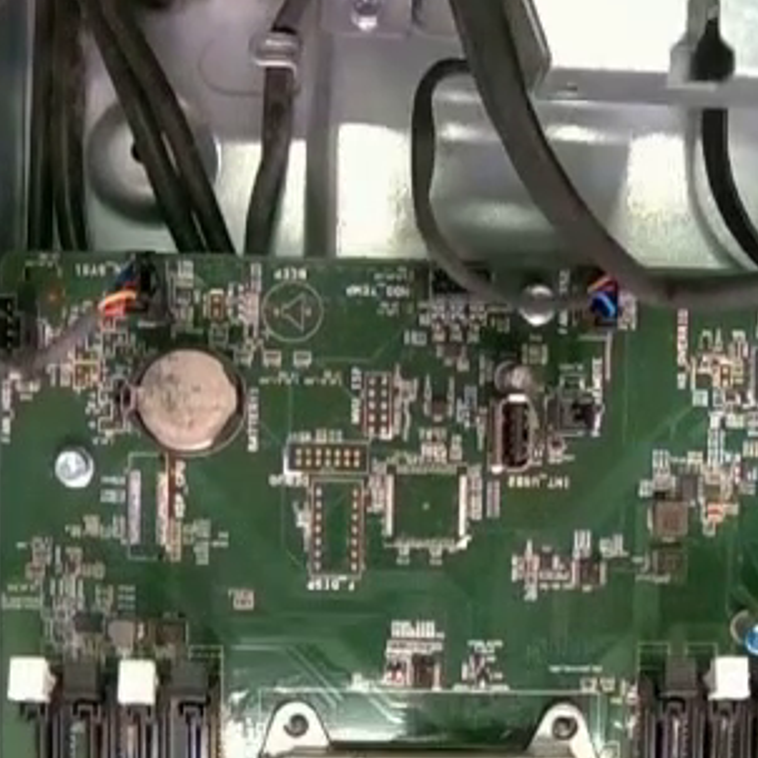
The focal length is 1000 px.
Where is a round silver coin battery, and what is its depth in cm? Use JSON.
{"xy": [181, 397], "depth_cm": 20.1}
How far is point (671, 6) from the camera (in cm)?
12.7
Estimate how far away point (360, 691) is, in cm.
21.1
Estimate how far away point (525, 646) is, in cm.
21.2
